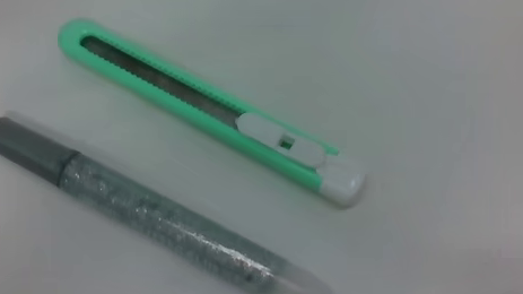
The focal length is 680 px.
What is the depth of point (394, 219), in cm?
23.7
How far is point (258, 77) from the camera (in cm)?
26.2
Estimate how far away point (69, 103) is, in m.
0.258
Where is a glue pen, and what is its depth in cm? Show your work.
Location: (211, 248)
Opposite edges: (148, 236), (168, 199)
Span in pixels = √((168 − 148)² + (236 − 199)²) = 42 px
Physical span ≈ 1.4 cm
Depth = focal length × physical span / span in pixels = 680 × 1.4 / 42 = 22.7 cm
